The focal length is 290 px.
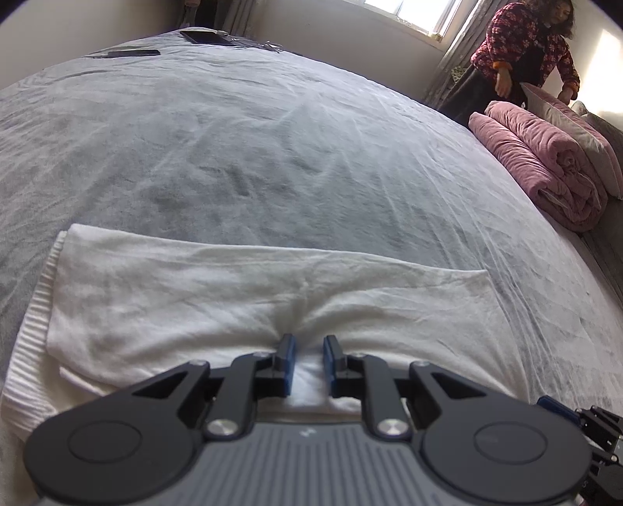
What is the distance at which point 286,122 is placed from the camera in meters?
0.38

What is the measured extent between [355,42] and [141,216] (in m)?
2.31

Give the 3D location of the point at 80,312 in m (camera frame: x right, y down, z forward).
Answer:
(-0.112, 0.019, 0.111)

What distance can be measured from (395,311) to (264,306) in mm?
93

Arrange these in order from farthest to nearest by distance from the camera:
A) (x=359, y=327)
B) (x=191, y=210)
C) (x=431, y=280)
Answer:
(x=431, y=280), (x=191, y=210), (x=359, y=327)

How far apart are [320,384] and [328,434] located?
8.0 cm

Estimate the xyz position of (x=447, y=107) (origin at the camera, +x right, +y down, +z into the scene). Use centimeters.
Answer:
(72.3, -85.9, 118.7)

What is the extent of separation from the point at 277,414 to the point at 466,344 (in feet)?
0.53

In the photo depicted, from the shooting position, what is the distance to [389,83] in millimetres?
1858

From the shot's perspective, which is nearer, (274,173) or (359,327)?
(359,327)

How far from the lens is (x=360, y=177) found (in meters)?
0.33

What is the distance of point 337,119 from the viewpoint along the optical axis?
468mm

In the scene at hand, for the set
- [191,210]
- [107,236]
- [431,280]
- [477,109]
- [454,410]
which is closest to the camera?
[454,410]

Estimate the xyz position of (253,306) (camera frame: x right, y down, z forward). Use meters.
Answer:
(-0.029, 0.018, 0.158)

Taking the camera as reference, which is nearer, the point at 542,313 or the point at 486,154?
the point at 542,313

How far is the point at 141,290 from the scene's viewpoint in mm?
136

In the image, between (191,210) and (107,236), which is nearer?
(107,236)

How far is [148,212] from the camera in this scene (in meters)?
0.19

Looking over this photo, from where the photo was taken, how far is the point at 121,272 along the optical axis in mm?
133

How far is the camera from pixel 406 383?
90mm

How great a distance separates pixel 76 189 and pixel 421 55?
244.2 centimetres

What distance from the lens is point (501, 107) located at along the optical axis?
0.93m

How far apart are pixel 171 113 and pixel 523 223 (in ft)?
2.31
